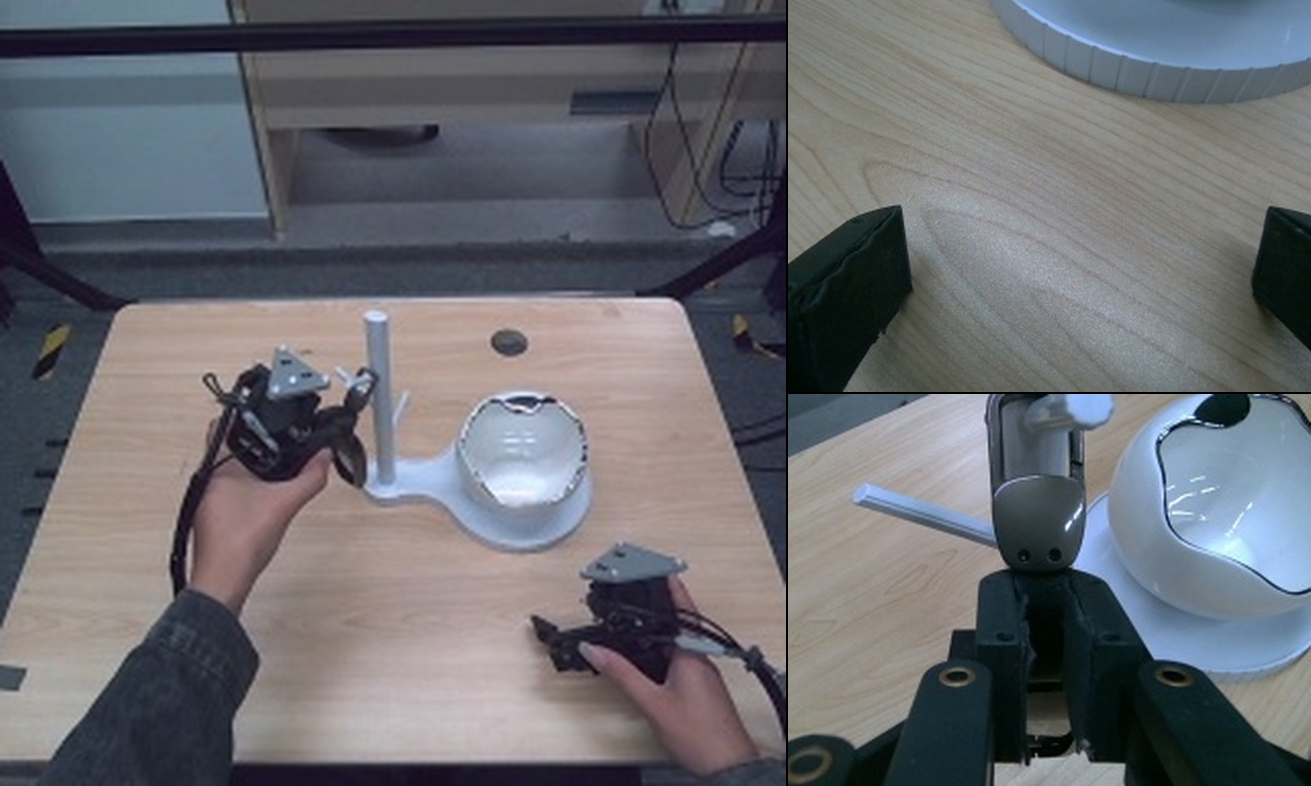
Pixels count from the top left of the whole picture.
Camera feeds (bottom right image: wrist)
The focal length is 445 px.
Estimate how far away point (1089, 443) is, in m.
0.401
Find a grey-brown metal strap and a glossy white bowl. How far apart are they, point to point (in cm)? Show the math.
Grey-brown metal strap: at (1031, 506), depth ≈ 10.8 cm
Glossy white bowl: at (1240, 529), depth ≈ 29.9 cm
Difference across the image ≈ 15.8 cm
Depth difference = 29.9 - 10.8 = 19.1 cm
Distance = √(difference across the image² + depth difference²) = √(15.8² + 19.1²) = 24.8 cm
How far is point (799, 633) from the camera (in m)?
0.295
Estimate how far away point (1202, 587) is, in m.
0.227
